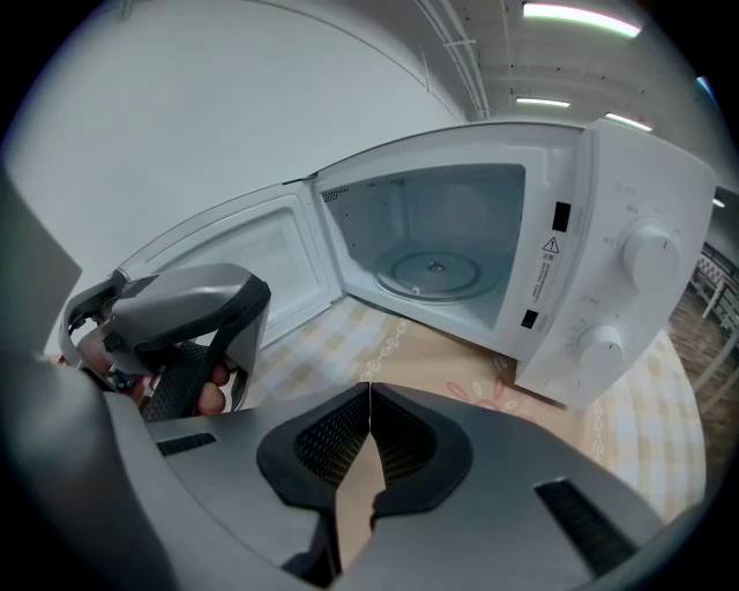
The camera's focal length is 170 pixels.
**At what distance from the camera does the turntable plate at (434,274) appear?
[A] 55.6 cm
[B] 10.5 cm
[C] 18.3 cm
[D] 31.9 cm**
D

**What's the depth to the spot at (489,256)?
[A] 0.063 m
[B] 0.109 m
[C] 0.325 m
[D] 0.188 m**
C

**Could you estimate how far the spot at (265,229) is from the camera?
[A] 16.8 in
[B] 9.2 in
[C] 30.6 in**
B

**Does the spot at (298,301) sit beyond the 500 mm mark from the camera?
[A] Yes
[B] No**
B

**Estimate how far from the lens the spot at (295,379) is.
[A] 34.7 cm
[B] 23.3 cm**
B

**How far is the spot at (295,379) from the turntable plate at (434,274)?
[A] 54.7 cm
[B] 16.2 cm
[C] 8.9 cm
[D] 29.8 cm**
D

